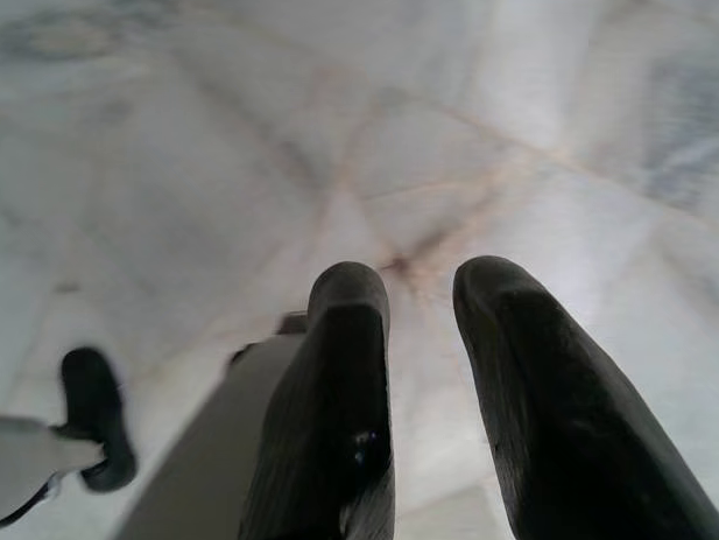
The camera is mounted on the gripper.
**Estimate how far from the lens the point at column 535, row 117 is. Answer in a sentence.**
The point at column 535, row 117 has a depth from the camera of 63.8 centimeters.

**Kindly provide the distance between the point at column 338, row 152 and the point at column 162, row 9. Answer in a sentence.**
The Euclidean distance from the point at column 338, row 152 to the point at column 162, row 9 measures 33.2 centimeters.

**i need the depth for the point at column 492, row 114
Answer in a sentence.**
Looking through the camera, the point at column 492, row 114 is about 64.0 centimeters away.

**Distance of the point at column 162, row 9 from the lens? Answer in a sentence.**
From the viewpoint of this photo, the point at column 162, row 9 is 67.5 centimeters away.

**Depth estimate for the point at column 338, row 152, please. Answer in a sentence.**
From the lens, the point at column 338, row 152 is about 64.9 centimeters away.

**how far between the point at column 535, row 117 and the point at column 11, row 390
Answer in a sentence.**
Going straight from the point at column 535, row 117 to the point at column 11, row 390 covers 81.6 centimeters.

